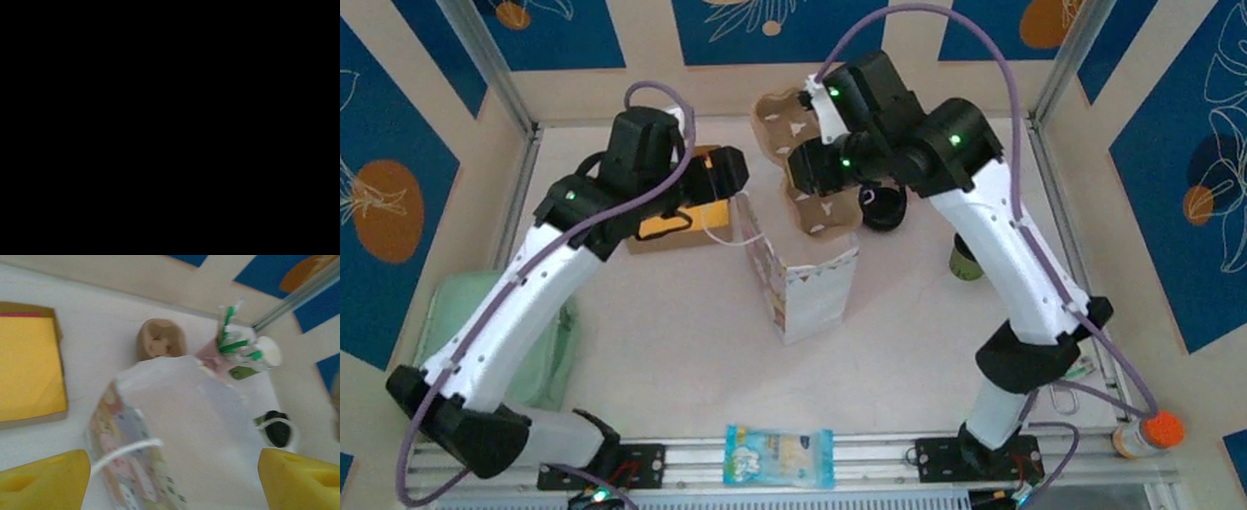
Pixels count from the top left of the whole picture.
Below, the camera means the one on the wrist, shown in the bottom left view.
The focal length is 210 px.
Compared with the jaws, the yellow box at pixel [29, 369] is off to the left.
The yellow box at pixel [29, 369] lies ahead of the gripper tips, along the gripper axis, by 11 in.
